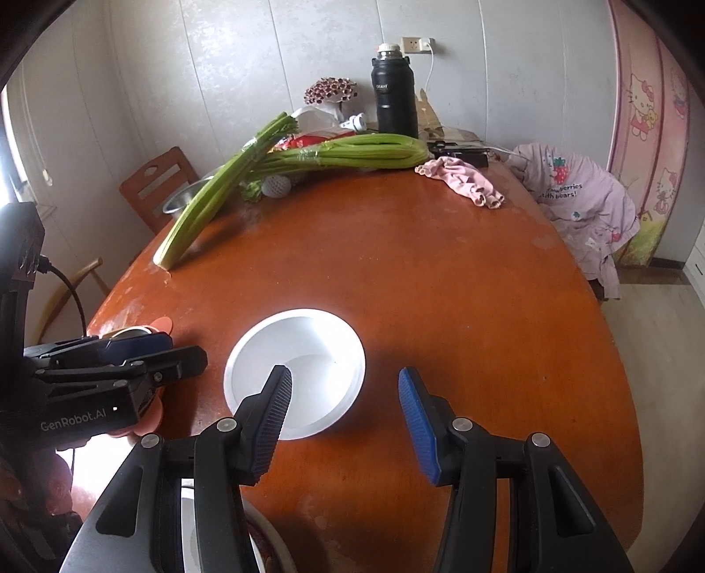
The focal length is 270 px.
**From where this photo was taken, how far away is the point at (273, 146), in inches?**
Approximately 19.1 inches

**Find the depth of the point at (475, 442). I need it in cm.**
Approximately 6.6 centimeters

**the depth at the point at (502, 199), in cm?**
Approximately 39.3 centimeters

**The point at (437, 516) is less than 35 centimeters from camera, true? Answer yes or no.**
Yes

